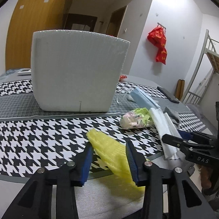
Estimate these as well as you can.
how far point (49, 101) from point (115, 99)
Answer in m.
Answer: Point (49, 101) and point (115, 99) sit about 0.192 m from each other.
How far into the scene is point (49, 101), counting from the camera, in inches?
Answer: Point (49, 101) is at a depth of 7.1 in.
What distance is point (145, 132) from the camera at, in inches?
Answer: Point (145, 132) appears at a camera distance of 8.5 in.
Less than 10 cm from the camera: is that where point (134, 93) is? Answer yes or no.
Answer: no
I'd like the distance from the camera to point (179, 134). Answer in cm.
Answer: Measured from the camera, point (179, 134) is 18.9 cm away.
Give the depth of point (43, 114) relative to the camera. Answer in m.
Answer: Looking through the camera, point (43, 114) is about 0.185 m away.
